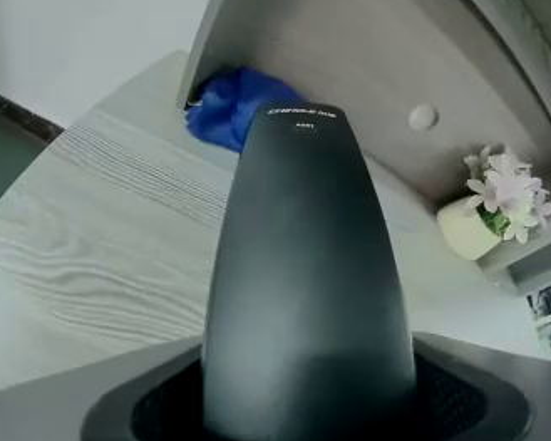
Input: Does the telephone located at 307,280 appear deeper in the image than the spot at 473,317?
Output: no
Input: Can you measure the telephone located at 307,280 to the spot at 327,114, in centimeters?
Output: 9.0 centimeters
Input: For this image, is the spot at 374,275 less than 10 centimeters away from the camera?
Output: yes
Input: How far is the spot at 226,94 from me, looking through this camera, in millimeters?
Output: 258 millimeters
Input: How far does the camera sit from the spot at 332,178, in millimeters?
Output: 103 millimeters
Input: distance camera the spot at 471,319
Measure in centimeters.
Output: 32.1 centimeters
